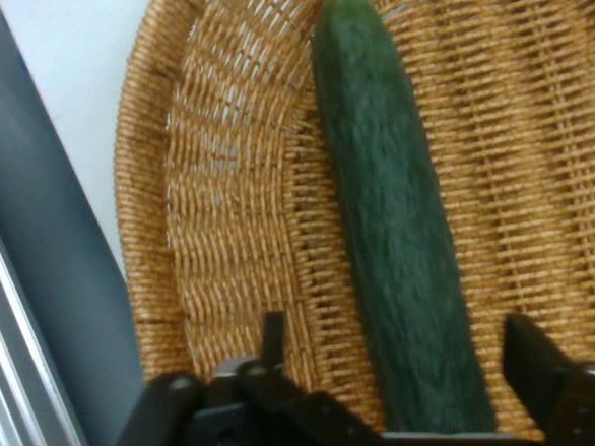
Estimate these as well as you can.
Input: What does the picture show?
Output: A cucumber lies in a woven wicker basket, with dark gripper fingers at the bottom of the view.
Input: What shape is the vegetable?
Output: Long and roughly cylindrical
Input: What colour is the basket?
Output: The basket is golden brown.
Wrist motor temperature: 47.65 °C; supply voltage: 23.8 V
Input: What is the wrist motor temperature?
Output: 47.65 °C
Input: Quick check: how far is the spot at pixel (52, 55) from the cucumber located at (392, 238)? Answer in a sentence.
Output: The segment joining the spot at pixel (52, 55) and the cucumber located at (392, 238) has a length of 23.7 cm.
